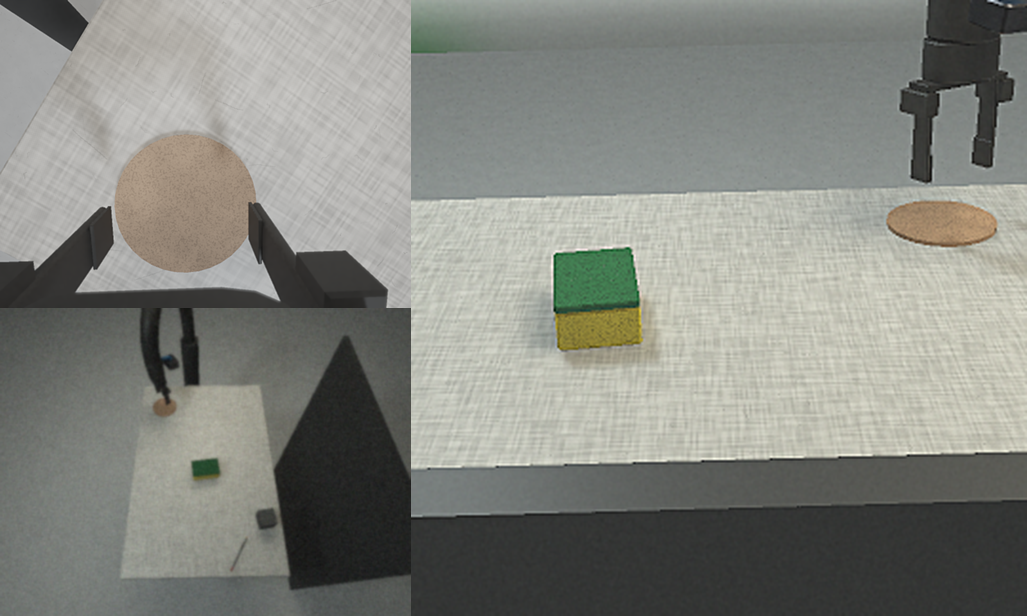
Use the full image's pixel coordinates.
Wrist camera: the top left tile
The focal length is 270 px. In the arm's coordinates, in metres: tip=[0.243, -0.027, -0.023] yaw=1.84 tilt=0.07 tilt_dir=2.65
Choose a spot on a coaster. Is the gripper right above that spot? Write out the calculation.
Coaster: at (184, 203)
Going straight down, the gripper lands at: (182, 198)
Gap right in the image: about 0.001 m
Gap up in the image: about -0.003 m
Image right, in the arm's axes = (cos(yaw), sin(yaw)) = (cos(1.84), sin(1.84)) = (-0.266, 0.964)
Image up, in the arm's axes = (-sin(yaw), cos(yaw)) = (-0.964, -0.266)
Move = gap right * image right + gap up * image up = 0.001 * (-0.266, 0.964) + (-0.003) * (-0.964, -0.266) = (0.003, 0.002) m
Goal = tip + move = (0.243, -0.027) + (0.003, 0.002) = (0.246, -0.025) m
Length of the move = sqrt(0.003^2 + 0.002^2) = 0.004 m
Lined up (within 0.02 m)? 0.004 < 0.02, so yes
